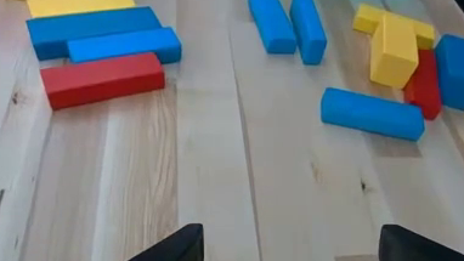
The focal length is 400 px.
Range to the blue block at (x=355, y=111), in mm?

284 mm

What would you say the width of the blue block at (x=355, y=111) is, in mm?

27 mm

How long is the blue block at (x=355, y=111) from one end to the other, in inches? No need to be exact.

3 in

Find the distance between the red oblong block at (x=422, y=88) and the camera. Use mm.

313 mm

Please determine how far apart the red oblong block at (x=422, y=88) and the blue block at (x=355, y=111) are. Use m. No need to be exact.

0.07 m

